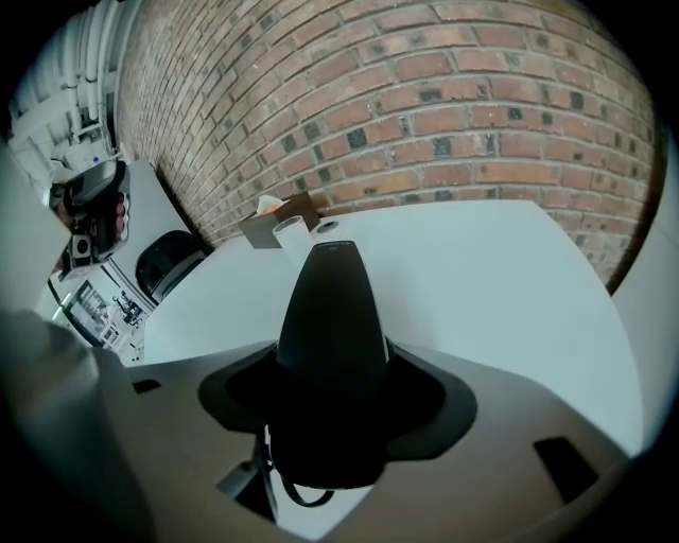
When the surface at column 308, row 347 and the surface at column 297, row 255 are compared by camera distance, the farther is the surface at column 297, row 255.
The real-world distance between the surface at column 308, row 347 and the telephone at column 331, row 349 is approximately 0.6 inches.
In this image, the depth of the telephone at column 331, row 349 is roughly 3.5 inches.
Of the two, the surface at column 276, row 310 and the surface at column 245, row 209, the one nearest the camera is the surface at column 276, row 310.
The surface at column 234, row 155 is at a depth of 17.2 inches.
